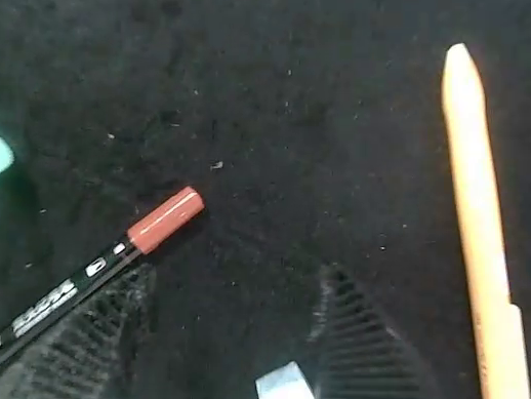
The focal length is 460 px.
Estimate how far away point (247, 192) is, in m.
0.158
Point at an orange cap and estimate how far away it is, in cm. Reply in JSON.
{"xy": [181, 206], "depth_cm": 15.3}
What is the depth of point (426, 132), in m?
0.154
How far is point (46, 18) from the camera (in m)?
0.159
